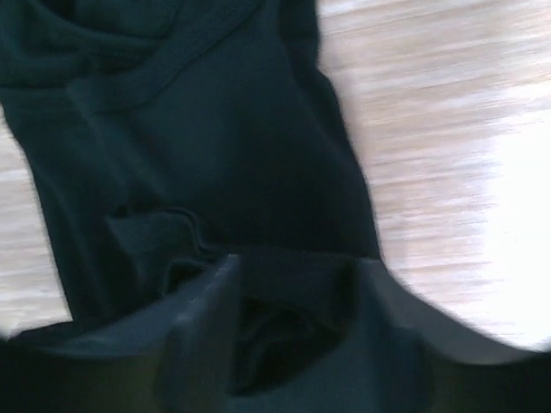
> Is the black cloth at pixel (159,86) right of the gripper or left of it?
Left
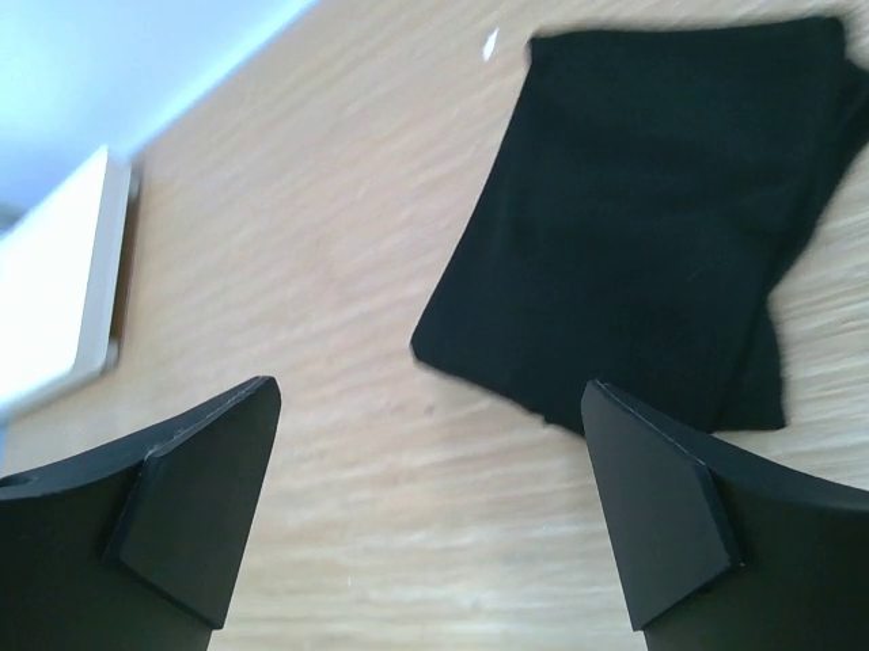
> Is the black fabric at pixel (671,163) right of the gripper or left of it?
Right
